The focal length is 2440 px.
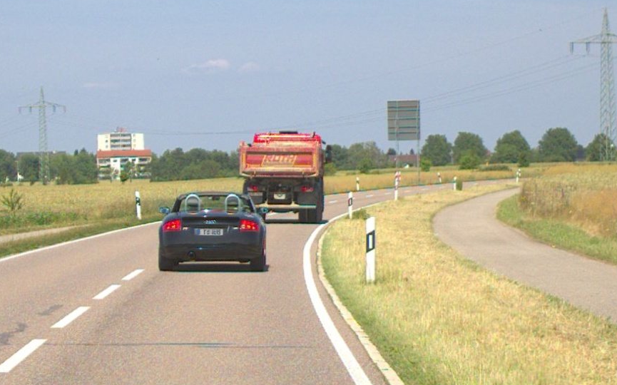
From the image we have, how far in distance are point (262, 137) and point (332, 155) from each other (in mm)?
2323

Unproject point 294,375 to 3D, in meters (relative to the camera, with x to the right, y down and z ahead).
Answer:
(-0.10, 1.40, 18.87)

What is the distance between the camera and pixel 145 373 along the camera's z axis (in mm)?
18791

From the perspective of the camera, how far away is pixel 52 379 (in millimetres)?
18207

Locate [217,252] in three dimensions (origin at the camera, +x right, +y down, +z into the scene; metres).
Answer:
(-1.46, 0.96, 39.09)

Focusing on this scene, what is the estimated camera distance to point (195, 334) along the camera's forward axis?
23.7 meters

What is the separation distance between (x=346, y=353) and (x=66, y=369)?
3.07 meters

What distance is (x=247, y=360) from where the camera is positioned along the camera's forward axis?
20.1m

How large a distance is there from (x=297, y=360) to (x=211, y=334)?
3.56 meters

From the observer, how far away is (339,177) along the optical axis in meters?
78.0

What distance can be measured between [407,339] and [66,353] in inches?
139

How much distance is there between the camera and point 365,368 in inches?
767

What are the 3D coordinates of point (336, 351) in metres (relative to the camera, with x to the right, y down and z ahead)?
(0.25, 1.40, 21.65)

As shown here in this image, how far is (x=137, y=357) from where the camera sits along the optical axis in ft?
67.4

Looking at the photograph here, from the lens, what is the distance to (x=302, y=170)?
78.0 meters

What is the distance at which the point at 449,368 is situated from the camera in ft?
61.8
